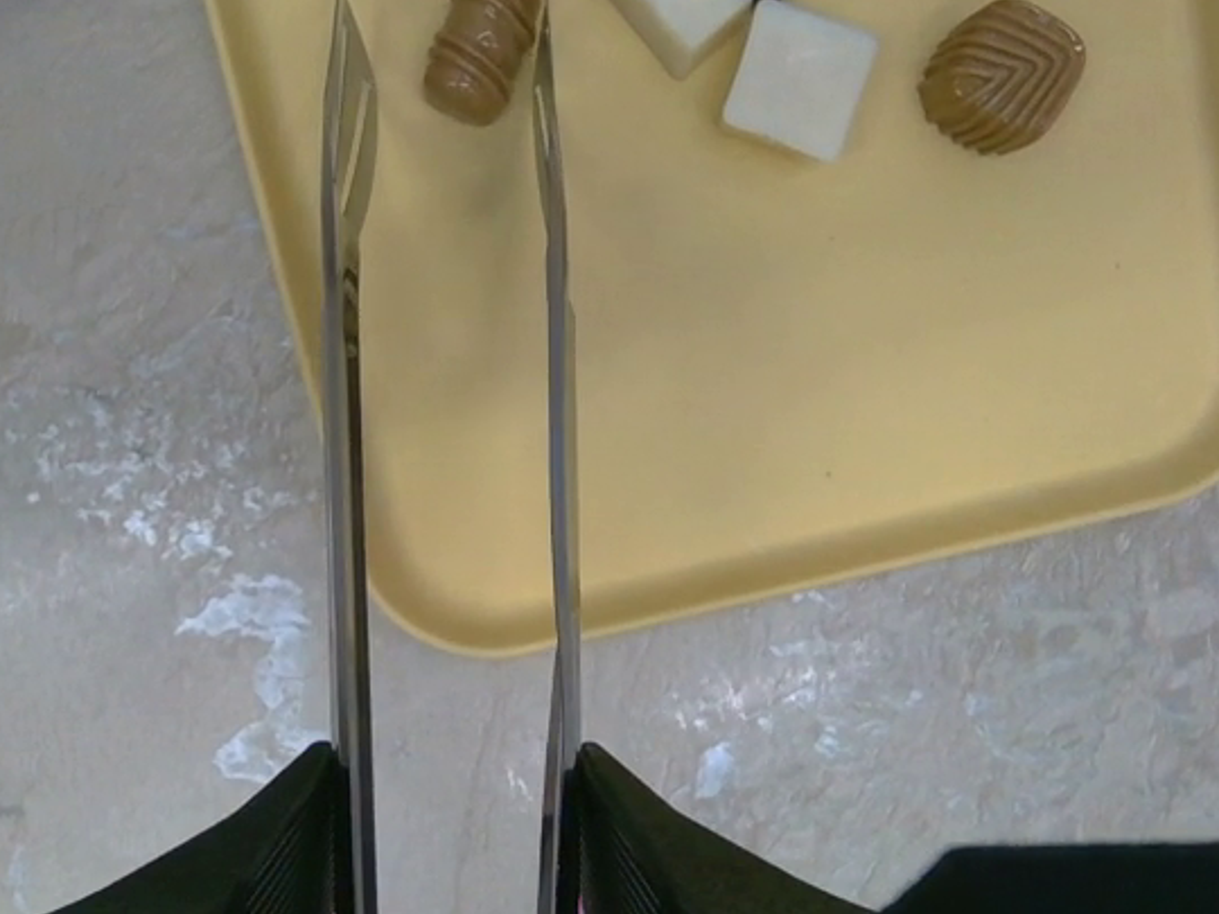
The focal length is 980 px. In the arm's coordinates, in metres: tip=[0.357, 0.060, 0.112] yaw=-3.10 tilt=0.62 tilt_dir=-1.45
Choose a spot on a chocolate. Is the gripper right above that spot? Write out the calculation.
Chocolate: pixel (1010, 57)
Going straight down, the gripper lands at: (480, 610)
Gap right in the picture ≈ 0.113 m
Gap up in the picture ≈ 0.124 m
Picture right, in the arm's axes = (cos(yaw), sin(yaw)) = (cos(-3.10), sin(-3.10)) = (-0.999, -0.042)
Picture up, in the arm's axes = (-sin(yaw), cos(yaw)) = (0.042, -0.999)
Move = gap right × picture right + gap up × picture up = 0.113 × (-0.999, -0.042) + 0.124 × (0.042, -0.999) = (-0.108, -0.129) m
Goal = tip + move = (0.357, 0.060) + (-0.108, -0.129) = (0.249, -0.069) m
Length of the move = √((-0.108)² + (-0.129)²) = 0.168 m
Lined up (within 0.02 m)? 0.168 ≥ 0.02, so no
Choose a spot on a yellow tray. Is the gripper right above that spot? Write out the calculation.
Yellow tray: pixel (937, 350)
Going straight down, the gripper lands at: (480, 610)
Gap right in the picture ≈ 0.109 m
Gap up in the picture ≈ 0.064 m
Picture right, in the arm's axes = (cos(yaw), sin(yaw)) = (cos(-3.10), sin(-3.10)) = (-0.999, -0.042)
Picture up, in the arm's axes = (-sin(yaw), cos(yaw)) = (0.042, -0.999)
Move = gap right × picture right + gap up × picture up = 0.109 × (-0.999, -0.042) + 0.064 × (0.042, -0.999) = (-0.106, -0.069) m
Goal = tip + move = (0.357, 0.060) + (-0.106, -0.069) = (0.251, -0.009) m
Length of the move = √((-0.106)² + (-0.069)²) = 0.126 m
Lined up (within 0.02 m)? 0.126 ≥ 0.02, so no
